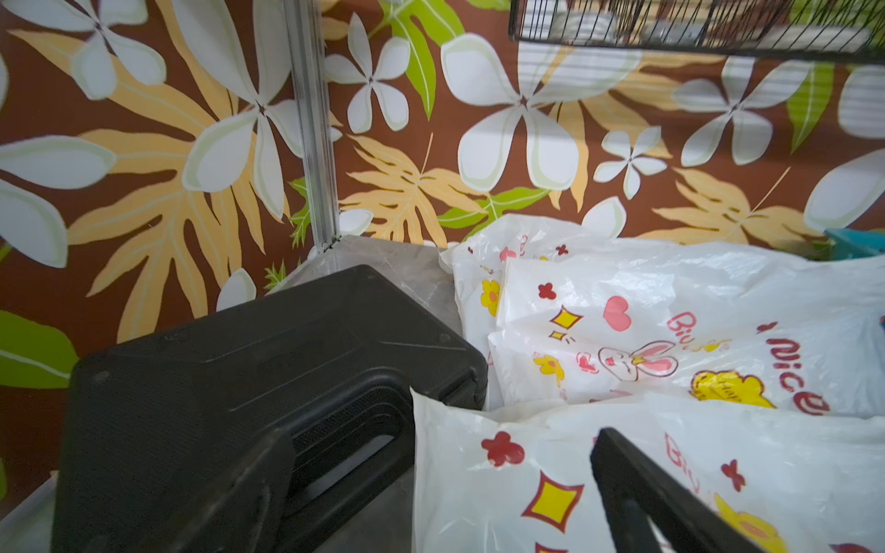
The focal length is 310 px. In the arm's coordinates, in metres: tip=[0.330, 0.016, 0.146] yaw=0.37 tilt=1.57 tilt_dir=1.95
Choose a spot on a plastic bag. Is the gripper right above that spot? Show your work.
Plastic bag: at (751, 325)
Where the gripper would land: below the picture
Error right in the picture: about 0.286 m
Error up in the picture: about 0.168 m
Picture right, in the arm's axes = (cos(yaw), sin(yaw)) = (cos(0.37), sin(0.37)) = (0.932, 0.362)
Picture up, in the arm's axes = (-sin(yaw), cos(yaw)) = (-0.362, 0.932)
Move = error right * picture right + error up * picture up = 0.286 * (0.932, 0.362) + 0.168 * (-0.362, 0.932) = (0.206, 0.260) m
New position = tip + move = (0.330, 0.016) + (0.206, 0.260) = (0.536, 0.276) m
Distance to move = sqrt(0.206^2 + 0.260^2) = 0.332 m
Lined up (within 0.02 m)? 0.332 >= 0.02, so no
